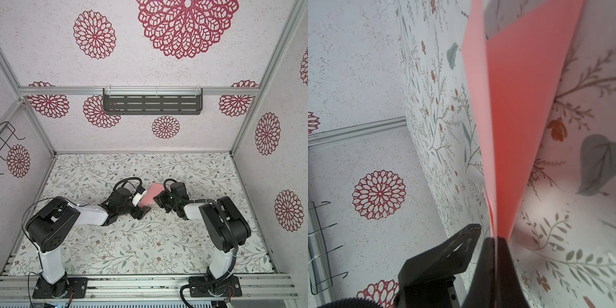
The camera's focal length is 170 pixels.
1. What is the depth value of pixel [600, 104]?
60 mm
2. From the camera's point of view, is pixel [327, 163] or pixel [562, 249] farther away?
pixel [327, 163]
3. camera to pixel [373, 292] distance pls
644 mm
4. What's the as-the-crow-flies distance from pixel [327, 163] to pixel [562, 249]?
811 mm
